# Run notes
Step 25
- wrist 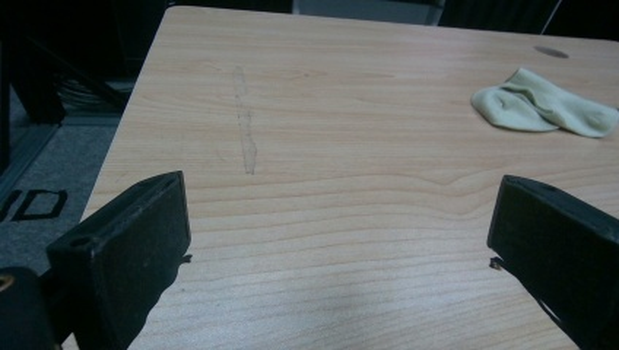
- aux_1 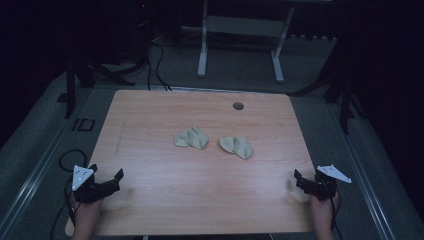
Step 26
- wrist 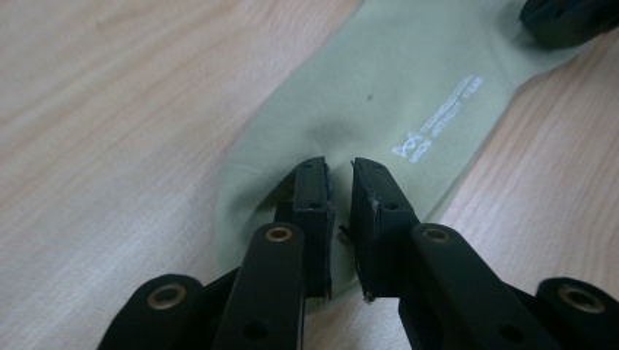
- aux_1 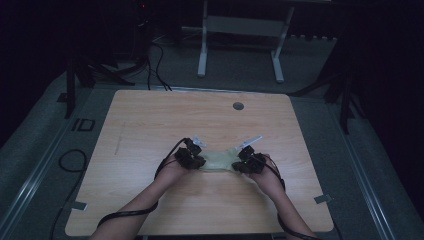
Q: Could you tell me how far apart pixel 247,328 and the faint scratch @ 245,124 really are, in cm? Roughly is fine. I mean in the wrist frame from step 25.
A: 14 centimeters
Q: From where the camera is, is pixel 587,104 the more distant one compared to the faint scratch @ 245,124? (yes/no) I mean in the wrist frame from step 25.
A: Yes
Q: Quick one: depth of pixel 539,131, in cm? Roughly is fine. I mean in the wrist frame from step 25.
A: 28 centimeters
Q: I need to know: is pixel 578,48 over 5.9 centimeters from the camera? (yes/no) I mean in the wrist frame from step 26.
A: Yes
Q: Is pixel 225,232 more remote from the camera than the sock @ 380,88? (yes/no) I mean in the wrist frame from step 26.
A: No
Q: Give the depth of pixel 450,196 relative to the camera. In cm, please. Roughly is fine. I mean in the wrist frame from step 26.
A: 11 centimeters
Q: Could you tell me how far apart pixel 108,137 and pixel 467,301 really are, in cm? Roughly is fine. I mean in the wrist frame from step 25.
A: 120 centimeters
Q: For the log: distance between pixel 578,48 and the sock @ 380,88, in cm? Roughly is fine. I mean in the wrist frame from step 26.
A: 11 centimeters
